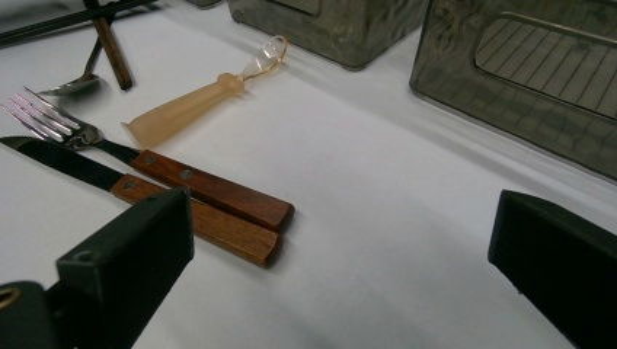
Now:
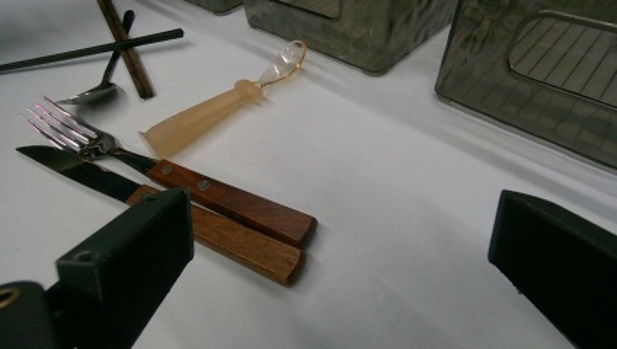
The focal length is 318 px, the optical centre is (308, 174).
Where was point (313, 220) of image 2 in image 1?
[290, 206]
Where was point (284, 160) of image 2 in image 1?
[265, 151]
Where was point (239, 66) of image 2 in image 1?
[222, 59]
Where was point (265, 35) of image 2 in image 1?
[248, 30]
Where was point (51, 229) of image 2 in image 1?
[34, 217]
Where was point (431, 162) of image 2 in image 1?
[404, 153]
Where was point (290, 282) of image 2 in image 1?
[267, 264]
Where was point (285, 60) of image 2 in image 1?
[267, 54]
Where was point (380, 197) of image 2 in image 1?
[355, 185]
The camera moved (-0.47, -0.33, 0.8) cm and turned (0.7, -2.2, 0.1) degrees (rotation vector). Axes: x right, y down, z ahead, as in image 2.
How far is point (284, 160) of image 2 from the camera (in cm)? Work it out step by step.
Match in image 1: (265, 151)
Lens distortion: small
Corrected for the turn = (265, 151) rotated by (-0.7, 2.2, -0.1) degrees = (277, 155)
Shift in x = 277 − 284 = -7 px, too small to triangulate
Estimated depth ≈ 17.9 cm
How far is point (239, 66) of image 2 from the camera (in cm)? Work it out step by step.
Match in image 1: (222, 59)
Lens distortion: small
Corrected for the turn = (222, 59) rotated by (-0.7, 2.2, -0.1) degrees = (235, 65)
Shift in x = 235 − 239 = -4 px, too small to triangulate
Estimated depth ≈ 24.7 cm
